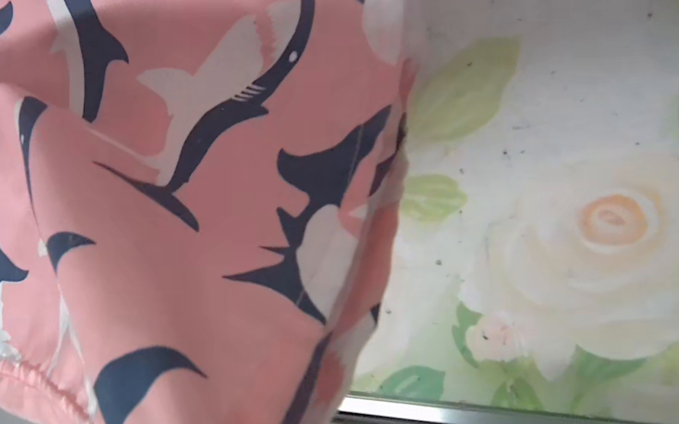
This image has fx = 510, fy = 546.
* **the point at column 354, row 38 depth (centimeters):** 24.2
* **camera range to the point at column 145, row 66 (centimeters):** 24.2
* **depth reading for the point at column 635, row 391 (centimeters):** 27.2
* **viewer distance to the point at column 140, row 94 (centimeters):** 23.8
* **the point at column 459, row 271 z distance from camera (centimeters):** 26.8
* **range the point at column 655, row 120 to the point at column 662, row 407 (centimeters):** 12.1
